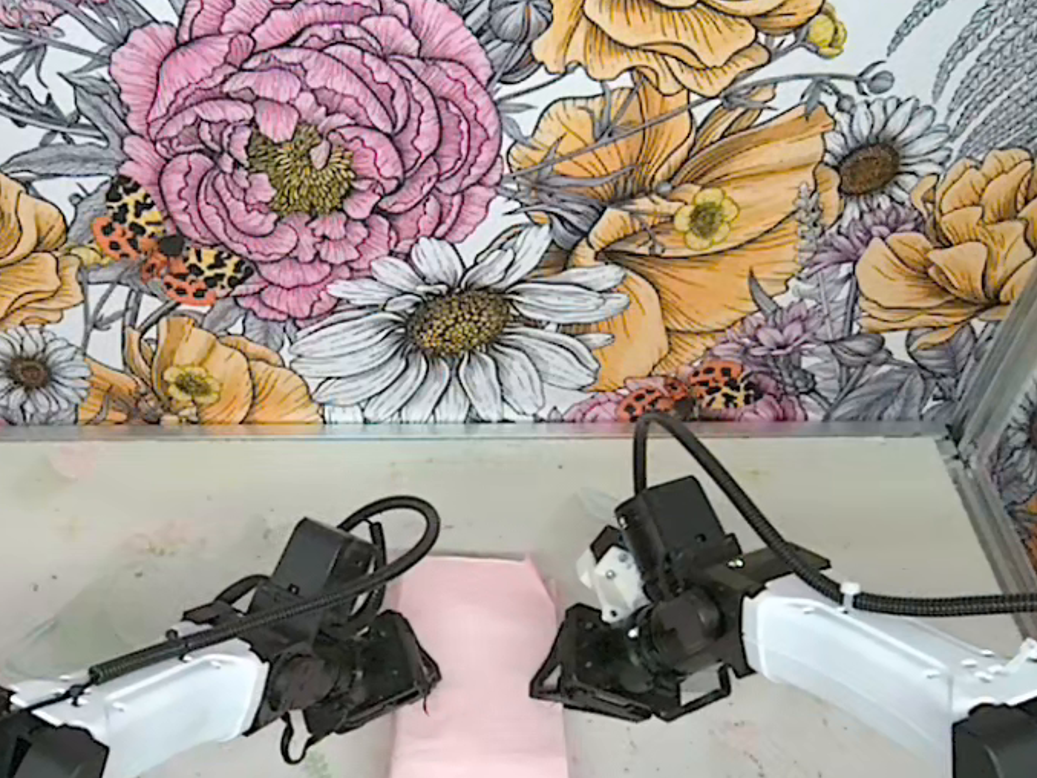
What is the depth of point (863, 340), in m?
1.210
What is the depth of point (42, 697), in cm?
55.1
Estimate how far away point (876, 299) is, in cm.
117.2
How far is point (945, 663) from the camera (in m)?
0.576
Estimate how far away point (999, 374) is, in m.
1.211
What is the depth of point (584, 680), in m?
0.848
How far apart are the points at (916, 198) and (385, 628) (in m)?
0.660
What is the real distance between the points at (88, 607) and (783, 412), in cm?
77.8
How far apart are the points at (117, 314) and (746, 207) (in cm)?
62.0
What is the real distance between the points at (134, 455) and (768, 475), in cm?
68.1
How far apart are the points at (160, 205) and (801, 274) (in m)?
0.626
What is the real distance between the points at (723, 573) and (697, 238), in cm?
51.3
